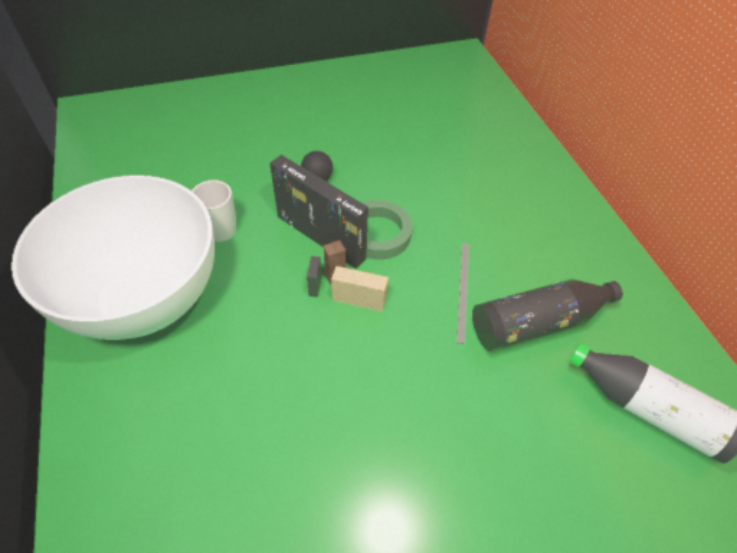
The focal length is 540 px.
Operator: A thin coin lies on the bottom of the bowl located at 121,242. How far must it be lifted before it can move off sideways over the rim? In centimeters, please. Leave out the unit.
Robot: 11.8
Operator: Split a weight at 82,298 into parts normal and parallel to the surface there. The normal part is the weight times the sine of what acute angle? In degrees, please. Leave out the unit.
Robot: 44
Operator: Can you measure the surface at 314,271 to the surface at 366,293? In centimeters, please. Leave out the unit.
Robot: 8.0
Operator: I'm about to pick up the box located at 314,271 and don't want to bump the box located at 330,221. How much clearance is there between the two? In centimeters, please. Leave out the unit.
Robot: 4.5
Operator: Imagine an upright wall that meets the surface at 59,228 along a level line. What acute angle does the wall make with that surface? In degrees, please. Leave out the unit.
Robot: 12
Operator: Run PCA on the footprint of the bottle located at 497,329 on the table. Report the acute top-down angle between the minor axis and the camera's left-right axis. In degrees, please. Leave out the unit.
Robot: 69
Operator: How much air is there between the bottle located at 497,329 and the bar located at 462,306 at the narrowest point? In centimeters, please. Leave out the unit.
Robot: 1.1
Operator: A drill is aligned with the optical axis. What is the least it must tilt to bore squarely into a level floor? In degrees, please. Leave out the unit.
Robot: 37
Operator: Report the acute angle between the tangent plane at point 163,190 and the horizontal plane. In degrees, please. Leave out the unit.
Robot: 85
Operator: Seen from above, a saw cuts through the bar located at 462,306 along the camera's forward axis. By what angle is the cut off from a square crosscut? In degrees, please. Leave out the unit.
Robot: 82
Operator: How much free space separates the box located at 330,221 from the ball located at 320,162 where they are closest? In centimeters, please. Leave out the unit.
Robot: 5.9
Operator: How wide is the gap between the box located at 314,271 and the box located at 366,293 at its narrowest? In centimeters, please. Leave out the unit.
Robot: 2.2
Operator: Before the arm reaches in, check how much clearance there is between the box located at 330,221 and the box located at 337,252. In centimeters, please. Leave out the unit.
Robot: 1.6
